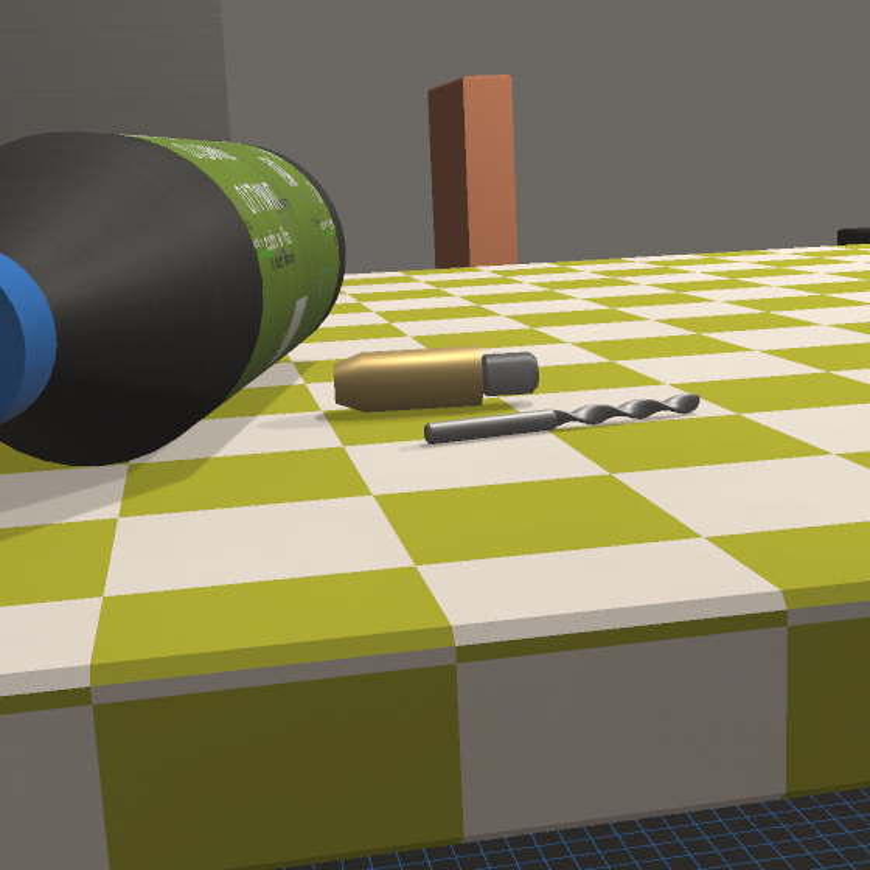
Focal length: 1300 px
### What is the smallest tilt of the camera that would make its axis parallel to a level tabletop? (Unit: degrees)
11 deg

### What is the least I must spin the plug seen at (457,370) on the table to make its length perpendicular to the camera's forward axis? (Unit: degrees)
5 deg

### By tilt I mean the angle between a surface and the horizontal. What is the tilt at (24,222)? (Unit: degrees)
29 deg

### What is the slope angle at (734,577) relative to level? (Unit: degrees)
0 deg

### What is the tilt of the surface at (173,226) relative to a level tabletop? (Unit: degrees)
63 deg

